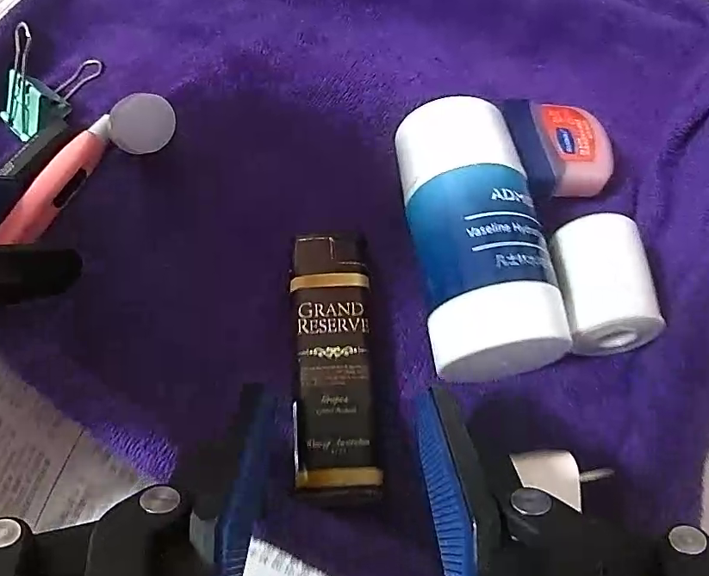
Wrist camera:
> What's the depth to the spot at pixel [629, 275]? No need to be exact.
roughly 13 centimetres
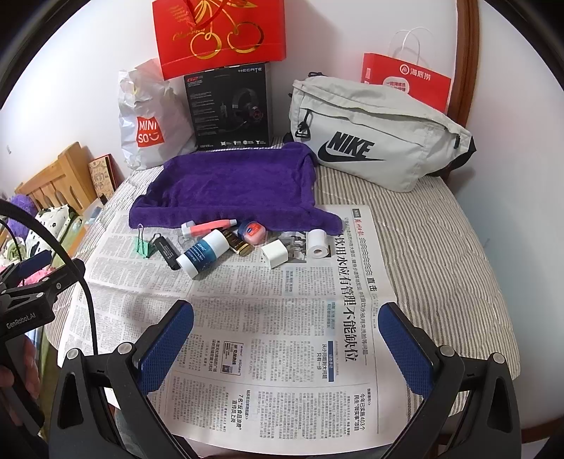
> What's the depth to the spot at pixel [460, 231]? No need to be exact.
roughly 34 centimetres
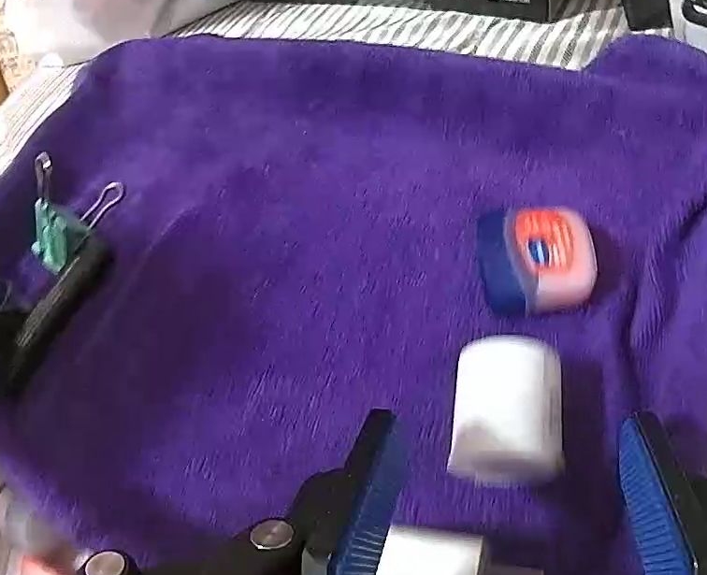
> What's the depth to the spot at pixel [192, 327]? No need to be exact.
roughly 21 centimetres
